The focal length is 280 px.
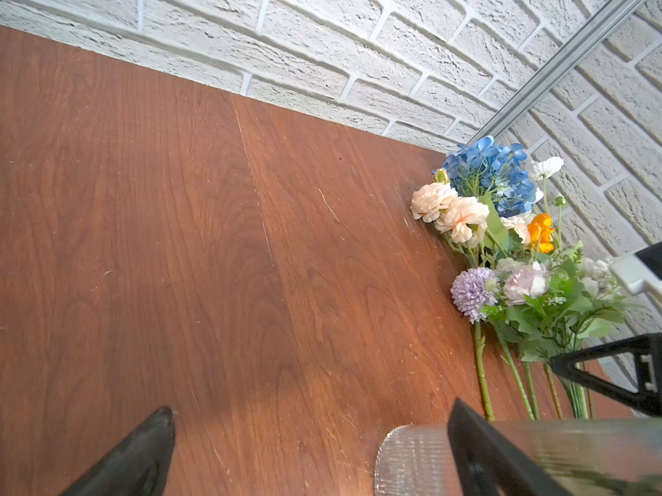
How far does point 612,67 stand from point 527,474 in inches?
30.01

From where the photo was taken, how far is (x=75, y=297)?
183 millimetres

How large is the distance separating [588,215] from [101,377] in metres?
0.78

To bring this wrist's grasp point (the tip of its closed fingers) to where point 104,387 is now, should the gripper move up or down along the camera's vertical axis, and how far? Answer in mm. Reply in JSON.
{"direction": "down", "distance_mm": 31}

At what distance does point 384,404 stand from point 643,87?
2.230ft

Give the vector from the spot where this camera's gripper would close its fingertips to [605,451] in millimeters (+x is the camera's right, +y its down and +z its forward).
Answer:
(133, 36, 42)

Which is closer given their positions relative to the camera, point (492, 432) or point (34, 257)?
point (492, 432)

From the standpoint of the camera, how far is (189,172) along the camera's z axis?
28.8 cm

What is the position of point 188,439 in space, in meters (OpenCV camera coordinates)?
(-0.095, 0.119, 0.176)

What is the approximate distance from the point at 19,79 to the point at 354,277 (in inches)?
14.77

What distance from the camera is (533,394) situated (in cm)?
38.4

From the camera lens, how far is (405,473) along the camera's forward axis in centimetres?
21.2

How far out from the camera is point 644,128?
0.52m

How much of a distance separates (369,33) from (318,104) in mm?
120

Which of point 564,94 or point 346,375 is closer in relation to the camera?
point 346,375

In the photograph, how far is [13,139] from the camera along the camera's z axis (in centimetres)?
21.7

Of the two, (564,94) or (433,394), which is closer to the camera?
(433,394)

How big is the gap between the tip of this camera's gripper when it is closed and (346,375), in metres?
0.18

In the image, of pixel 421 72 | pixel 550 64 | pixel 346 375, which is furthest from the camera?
pixel 550 64

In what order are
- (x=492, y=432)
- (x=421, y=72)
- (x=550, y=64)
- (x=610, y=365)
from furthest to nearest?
1. (x=550, y=64)
2. (x=610, y=365)
3. (x=421, y=72)
4. (x=492, y=432)

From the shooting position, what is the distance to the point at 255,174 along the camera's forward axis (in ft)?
1.10

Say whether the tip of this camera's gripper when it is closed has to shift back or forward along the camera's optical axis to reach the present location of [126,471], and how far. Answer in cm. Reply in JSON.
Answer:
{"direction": "back", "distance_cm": 3.0}

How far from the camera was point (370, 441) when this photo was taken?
0.781 feet

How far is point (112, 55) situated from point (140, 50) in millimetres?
34

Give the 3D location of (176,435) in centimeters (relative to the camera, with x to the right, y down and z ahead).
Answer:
(-10.2, 11.6, 17.4)

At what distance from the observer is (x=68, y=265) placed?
7.52 inches

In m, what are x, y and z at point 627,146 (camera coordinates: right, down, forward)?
(0.528, -0.170, 0.539)
